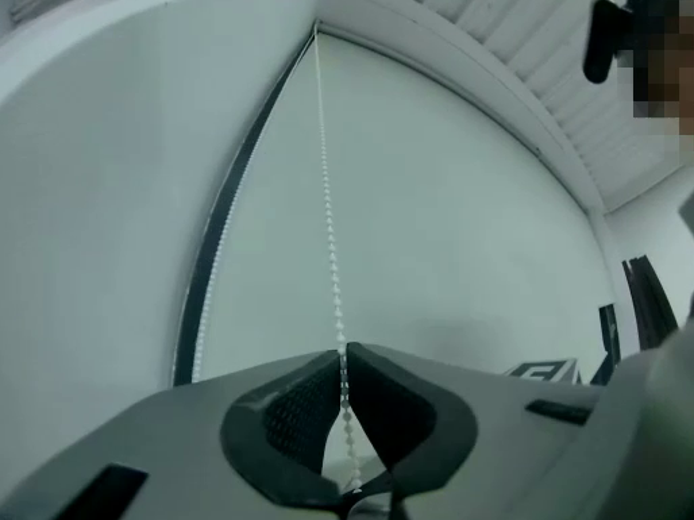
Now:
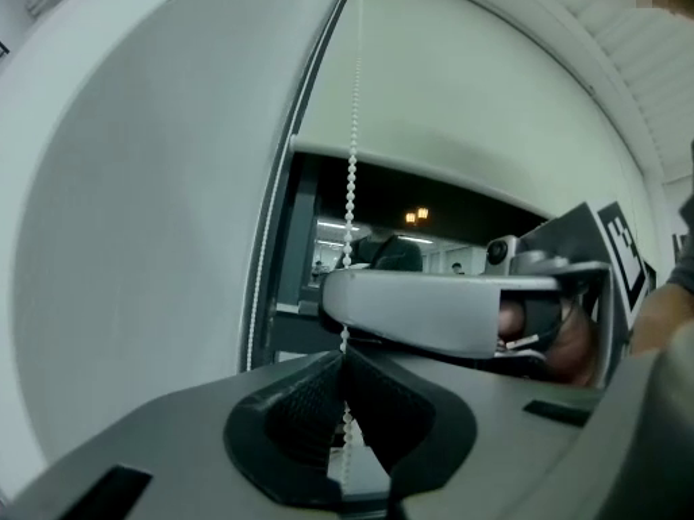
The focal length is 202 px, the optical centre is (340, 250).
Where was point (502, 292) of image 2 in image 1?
moved
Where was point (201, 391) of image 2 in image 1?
on the gripper
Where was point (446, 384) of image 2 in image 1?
on the gripper
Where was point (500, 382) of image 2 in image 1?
on the gripper
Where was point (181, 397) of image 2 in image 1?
on the gripper
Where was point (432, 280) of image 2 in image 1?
moved
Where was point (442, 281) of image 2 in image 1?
moved
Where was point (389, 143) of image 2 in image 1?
hidden
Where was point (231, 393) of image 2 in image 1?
on the gripper
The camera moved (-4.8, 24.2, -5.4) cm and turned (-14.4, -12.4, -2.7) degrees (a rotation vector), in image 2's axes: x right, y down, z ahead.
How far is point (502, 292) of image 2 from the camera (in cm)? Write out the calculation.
Match in image 1: it moved, so can't triangulate
Depth ~ 6.2 cm
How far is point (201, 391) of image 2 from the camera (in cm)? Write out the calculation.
Match in image 1: it moves with the camera, so can't triangulate
Depth ~ 5.2 cm
